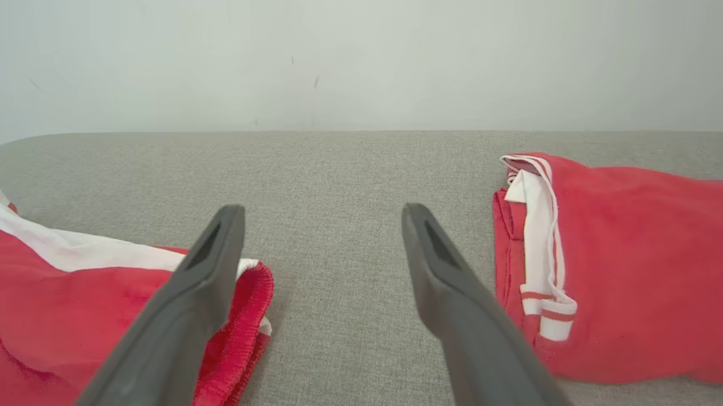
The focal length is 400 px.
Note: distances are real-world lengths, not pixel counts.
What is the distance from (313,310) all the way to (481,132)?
0.27 meters

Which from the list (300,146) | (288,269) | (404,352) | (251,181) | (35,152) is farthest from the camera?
(35,152)

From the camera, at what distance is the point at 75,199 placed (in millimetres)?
354

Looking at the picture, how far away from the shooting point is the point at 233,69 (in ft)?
1.93

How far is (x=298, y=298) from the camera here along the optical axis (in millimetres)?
246

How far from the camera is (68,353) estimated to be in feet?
0.65

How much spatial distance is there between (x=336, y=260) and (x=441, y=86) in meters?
0.36

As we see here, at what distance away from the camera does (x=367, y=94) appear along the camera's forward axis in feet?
1.88

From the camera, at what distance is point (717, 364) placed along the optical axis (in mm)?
189

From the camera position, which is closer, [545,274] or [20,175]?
[545,274]

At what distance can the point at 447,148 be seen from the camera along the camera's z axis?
1.248 feet

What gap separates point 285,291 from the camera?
0.25 m

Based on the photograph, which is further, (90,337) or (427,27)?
(427,27)

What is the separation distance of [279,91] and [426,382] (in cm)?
49.6

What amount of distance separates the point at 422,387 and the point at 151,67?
63.2cm

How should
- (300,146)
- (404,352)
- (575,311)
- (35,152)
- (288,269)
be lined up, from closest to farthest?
(575,311), (404,352), (288,269), (300,146), (35,152)

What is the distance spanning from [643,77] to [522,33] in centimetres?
15.7

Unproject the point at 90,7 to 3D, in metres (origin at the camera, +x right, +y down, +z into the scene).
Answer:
(-0.424, -0.305, 0.564)

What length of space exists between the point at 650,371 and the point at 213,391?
19.7 centimetres

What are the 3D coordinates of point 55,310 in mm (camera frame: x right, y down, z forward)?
(-181, 64, 224)

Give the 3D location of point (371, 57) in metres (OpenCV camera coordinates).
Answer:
(0.012, -0.200, 0.539)

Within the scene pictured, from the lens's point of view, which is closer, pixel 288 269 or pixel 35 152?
pixel 288 269

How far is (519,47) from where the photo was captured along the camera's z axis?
0.50m
